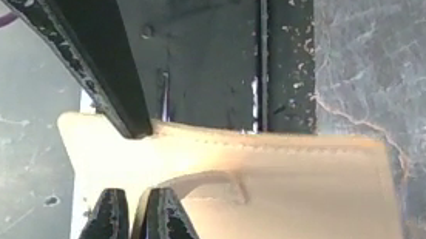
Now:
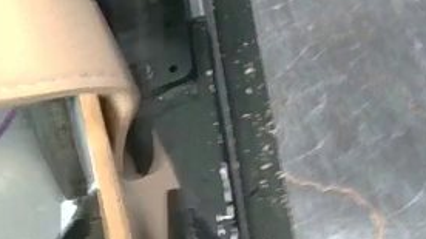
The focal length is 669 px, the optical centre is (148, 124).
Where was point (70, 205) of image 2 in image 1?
[89, 93]
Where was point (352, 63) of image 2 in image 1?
out of view
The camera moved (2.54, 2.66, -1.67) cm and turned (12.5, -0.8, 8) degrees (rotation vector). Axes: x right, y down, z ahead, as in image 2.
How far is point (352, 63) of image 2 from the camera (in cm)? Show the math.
Same point in image 1: out of view, so can't triangulate
Estimated depth ≈ 41.7 cm
